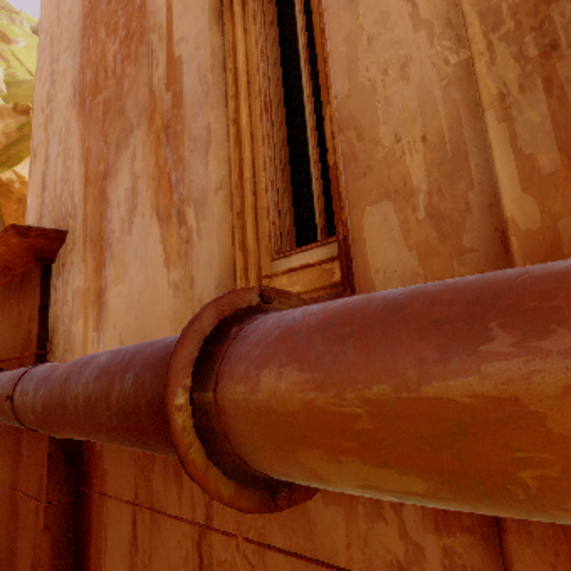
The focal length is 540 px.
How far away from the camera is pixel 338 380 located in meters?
1.30

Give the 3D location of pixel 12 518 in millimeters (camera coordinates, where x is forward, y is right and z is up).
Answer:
(6785, -3360, -2795)

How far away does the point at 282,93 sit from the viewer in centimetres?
427

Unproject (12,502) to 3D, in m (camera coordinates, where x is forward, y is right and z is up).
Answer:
(6.84, -3.40, -2.64)

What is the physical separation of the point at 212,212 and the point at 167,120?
1300mm

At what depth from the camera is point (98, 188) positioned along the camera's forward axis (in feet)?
19.5

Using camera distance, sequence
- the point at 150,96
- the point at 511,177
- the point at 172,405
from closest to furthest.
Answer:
the point at 172,405 < the point at 511,177 < the point at 150,96

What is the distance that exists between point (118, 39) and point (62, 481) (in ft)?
15.8

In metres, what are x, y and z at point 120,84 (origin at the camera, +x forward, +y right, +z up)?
(5.71, -1.88, 2.28)

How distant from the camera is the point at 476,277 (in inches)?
49.0

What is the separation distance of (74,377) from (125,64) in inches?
159

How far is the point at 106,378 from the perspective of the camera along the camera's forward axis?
254 cm

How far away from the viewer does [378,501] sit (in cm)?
278

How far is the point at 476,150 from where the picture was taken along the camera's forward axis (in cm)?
250

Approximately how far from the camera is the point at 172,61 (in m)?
4.81

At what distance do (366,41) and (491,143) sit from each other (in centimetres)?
117

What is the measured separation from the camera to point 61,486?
5.46 m

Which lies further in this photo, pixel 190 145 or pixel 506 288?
pixel 190 145

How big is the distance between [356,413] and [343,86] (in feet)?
7.89

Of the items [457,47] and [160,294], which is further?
[160,294]

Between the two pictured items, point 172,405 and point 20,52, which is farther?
point 20,52

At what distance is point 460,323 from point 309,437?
48 cm

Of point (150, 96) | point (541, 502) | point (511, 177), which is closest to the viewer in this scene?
point (541, 502)
